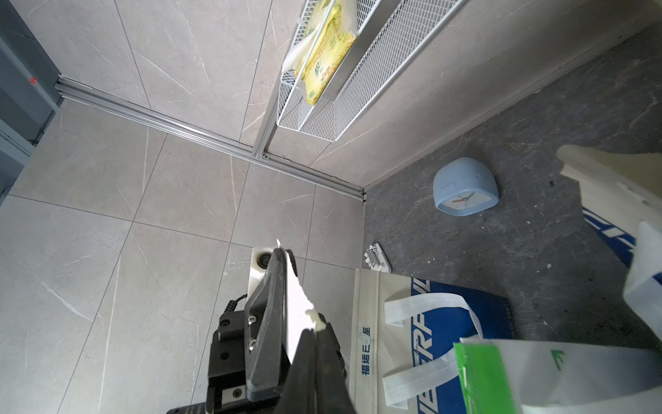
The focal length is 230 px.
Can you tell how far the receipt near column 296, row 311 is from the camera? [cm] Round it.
13 centimeters

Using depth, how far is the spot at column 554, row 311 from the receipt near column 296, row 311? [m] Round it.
0.41 meters

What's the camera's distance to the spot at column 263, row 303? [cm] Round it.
17 centimeters

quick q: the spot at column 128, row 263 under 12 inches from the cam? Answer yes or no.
no

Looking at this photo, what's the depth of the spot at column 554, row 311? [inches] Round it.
13 inches

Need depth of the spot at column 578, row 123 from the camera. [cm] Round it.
36 centimeters

